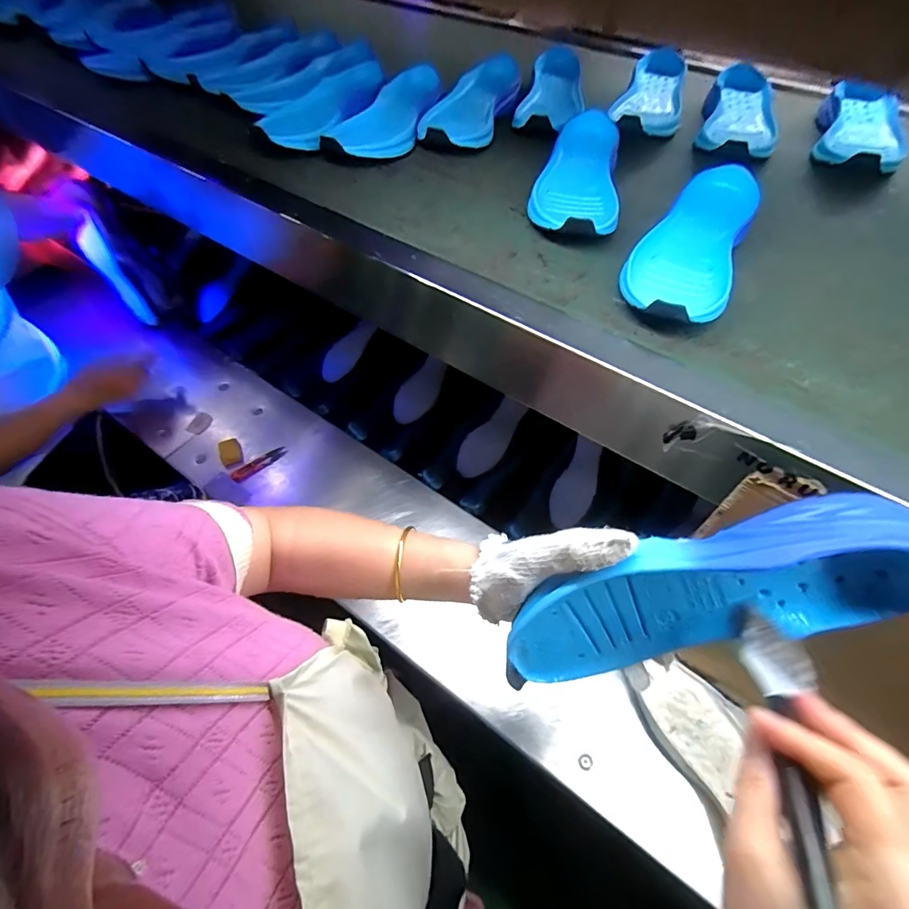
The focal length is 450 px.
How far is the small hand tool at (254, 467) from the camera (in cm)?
82.8
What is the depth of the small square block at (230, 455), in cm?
84.0
